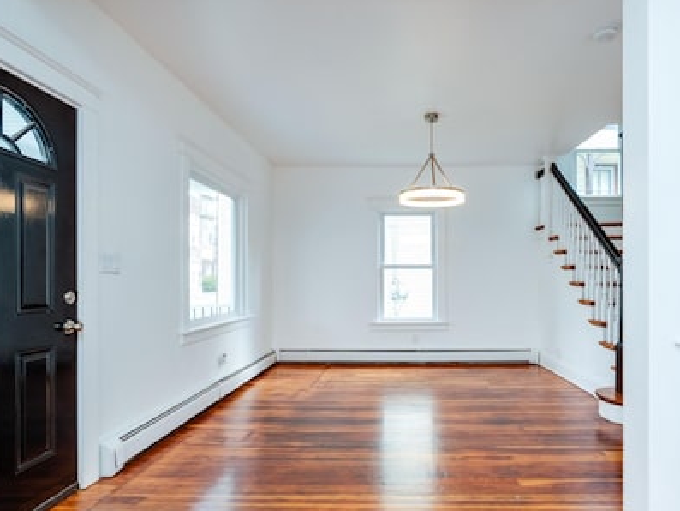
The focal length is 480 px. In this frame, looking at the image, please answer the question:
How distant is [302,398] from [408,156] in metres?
3.12

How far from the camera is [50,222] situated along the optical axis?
8.02 feet

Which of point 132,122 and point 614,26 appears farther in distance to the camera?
point 132,122

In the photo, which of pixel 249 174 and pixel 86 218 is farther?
pixel 249 174

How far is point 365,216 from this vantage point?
6.42 m

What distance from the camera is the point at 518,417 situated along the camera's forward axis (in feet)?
12.0

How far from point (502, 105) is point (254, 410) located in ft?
10.9

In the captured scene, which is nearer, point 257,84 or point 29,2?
point 29,2

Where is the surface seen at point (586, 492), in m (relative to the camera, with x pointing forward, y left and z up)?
(2.32, -1.27, -1.22)

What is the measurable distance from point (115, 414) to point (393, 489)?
1.66 metres

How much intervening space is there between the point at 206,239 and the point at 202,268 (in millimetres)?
282

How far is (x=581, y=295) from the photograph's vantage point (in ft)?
15.3

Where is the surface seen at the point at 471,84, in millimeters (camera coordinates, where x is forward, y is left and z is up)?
(3605, -1005, 1277)

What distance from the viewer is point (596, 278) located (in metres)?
4.28

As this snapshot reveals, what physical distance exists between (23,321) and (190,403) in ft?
5.87

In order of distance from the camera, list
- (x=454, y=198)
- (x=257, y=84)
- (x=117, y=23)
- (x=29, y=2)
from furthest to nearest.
(x=454, y=198)
(x=257, y=84)
(x=117, y=23)
(x=29, y=2)

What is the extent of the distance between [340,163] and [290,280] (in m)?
1.66

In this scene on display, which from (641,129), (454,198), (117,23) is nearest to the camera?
(641,129)

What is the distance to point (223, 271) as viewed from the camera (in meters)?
5.06

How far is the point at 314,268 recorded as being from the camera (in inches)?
255

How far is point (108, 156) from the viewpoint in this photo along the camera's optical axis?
290cm

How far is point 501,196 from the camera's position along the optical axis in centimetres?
619

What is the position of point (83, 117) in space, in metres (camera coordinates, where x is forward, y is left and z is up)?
(2.69, 1.32, 0.71)
